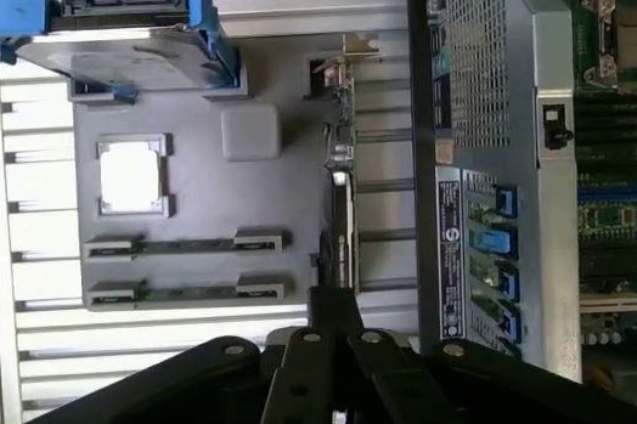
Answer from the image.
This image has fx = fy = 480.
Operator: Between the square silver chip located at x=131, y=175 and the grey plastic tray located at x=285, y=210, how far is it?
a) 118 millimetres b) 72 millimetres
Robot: a) 118 millimetres
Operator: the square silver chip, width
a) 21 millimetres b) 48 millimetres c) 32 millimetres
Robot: b) 48 millimetres
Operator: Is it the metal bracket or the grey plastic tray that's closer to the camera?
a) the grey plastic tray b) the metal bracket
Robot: b) the metal bracket
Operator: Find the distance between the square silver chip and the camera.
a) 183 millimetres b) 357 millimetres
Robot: b) 357 millimetres
